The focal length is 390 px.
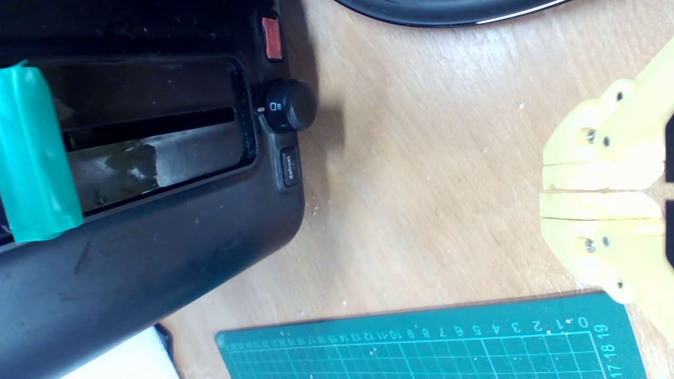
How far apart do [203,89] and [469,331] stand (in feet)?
0.83

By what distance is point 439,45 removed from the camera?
0.841ft

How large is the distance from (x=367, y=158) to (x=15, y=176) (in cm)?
22.3

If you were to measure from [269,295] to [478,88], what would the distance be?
0.29 meters

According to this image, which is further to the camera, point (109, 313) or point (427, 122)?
point (427, 122)

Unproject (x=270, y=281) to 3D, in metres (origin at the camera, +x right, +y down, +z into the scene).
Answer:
(-0.059, 0.088, 0.418)

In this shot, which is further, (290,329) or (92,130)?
(290,329)

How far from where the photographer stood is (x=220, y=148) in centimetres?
24.1

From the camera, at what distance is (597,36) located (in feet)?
0.69

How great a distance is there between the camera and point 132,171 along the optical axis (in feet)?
0.64

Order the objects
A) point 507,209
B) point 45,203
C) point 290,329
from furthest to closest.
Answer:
point 290,329
point 507,209
point 45,203

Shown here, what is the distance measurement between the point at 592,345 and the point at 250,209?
0.778 feet

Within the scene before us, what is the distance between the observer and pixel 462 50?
0.25 metres

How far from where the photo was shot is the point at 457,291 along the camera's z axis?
0.29 m

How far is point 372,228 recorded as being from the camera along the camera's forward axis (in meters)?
0.32

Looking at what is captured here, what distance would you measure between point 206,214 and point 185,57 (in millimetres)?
88

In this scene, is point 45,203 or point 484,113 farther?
point 484,113

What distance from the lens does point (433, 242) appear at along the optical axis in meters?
0.30

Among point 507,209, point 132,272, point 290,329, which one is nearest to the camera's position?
point 132,272

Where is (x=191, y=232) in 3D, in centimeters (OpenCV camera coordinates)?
(-7.6, 1.9, 22.1)

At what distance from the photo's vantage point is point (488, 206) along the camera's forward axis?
0.870ft

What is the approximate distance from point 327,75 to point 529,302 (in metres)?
0.22

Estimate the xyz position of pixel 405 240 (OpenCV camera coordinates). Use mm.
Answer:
(63, 33, 309)
